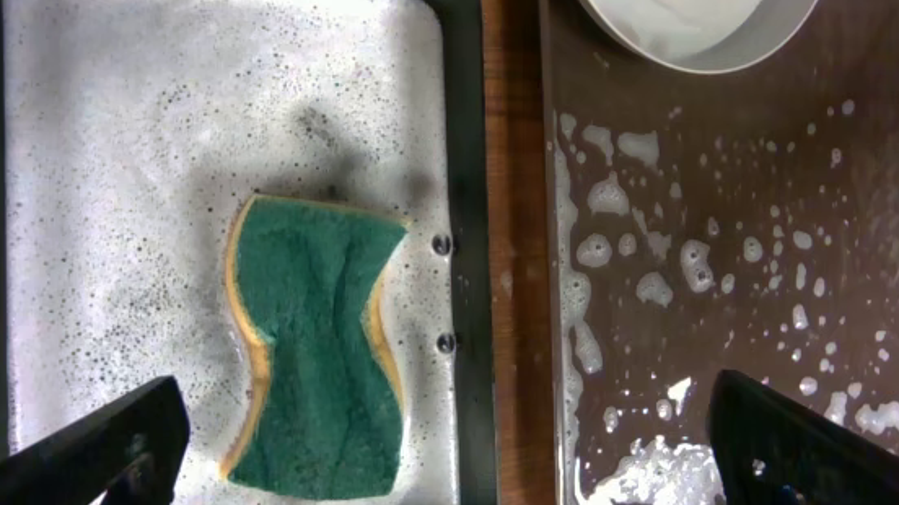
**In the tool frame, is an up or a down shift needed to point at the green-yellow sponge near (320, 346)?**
down

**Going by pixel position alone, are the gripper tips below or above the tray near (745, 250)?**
below

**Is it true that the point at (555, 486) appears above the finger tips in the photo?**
no

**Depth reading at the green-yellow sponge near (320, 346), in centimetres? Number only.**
21.3

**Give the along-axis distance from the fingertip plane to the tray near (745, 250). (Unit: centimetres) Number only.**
20.2

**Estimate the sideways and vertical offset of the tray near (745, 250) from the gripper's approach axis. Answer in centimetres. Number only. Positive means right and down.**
(17.4, 8.3)

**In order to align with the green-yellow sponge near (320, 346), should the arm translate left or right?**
left

